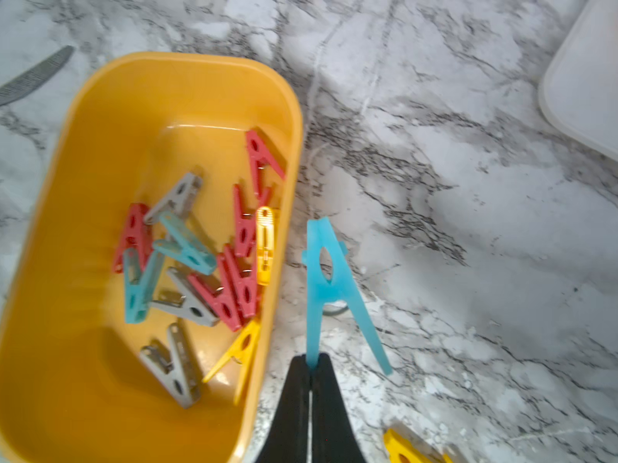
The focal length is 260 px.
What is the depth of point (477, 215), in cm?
20.0
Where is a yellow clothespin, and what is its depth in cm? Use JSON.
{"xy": [266, 227], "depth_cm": 19.3}
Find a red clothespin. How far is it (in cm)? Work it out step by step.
Position in the image: (137, 232)
Opposite edges: (121, 235), (151, 245)
Apparent size = sqrt((151 - 121)**2 + (245 - 235)**2) = 32 px
True size ~ 2.5 cm
Distance = focal length * true size / apparent size = 260 * 2.5 / 32 = 20.3 cm
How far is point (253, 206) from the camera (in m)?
0.217
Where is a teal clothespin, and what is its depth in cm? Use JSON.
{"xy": [186, 249], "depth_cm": 20.0}
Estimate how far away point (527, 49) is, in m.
0.218
